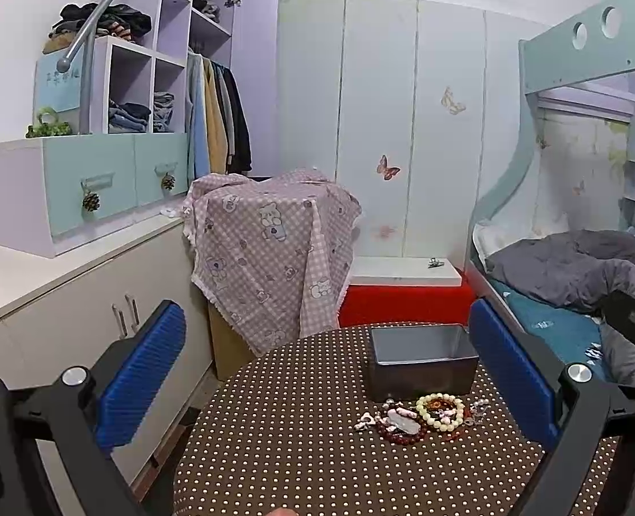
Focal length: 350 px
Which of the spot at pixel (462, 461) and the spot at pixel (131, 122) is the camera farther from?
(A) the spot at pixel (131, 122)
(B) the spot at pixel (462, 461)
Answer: A
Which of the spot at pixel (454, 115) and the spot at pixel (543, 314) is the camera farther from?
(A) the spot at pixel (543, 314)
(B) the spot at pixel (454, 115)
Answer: B
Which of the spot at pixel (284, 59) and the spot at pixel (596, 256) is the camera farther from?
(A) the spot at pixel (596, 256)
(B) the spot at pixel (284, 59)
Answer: B
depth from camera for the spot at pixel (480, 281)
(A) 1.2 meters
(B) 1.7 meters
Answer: B
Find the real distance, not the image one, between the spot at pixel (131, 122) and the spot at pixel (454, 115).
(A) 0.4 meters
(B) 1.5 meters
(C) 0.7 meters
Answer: B
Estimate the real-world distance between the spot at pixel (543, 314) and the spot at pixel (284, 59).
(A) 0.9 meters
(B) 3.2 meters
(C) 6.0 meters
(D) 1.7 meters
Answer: D
